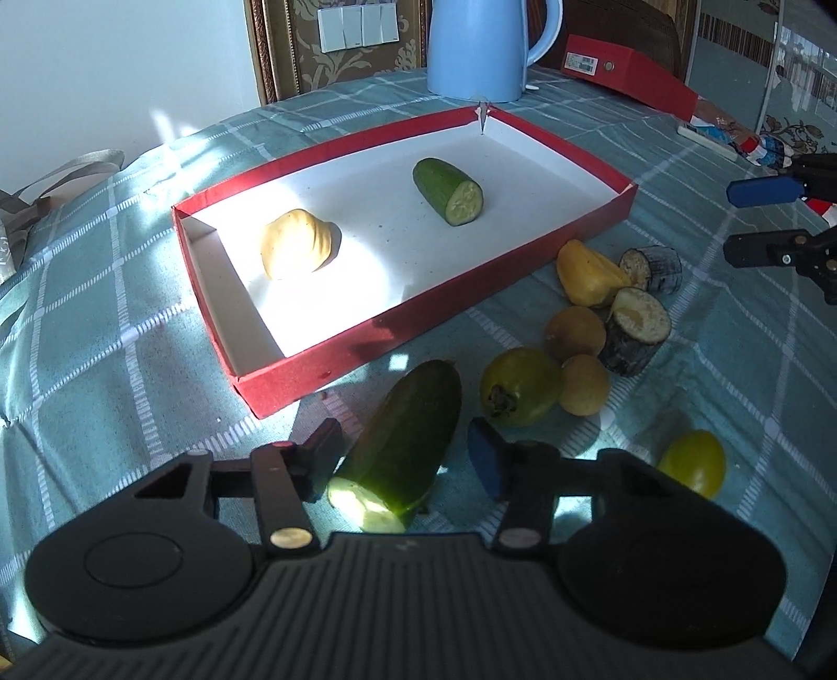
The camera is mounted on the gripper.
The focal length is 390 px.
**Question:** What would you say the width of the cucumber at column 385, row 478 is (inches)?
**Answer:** 1.2in

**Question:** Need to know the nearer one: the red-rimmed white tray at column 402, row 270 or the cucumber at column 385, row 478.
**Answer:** the cucumber

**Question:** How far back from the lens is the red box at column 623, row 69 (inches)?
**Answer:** 20.0in

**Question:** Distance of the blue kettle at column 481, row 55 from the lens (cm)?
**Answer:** 43.7cm

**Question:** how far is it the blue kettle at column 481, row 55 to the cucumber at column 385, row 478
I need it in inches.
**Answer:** 21.5in

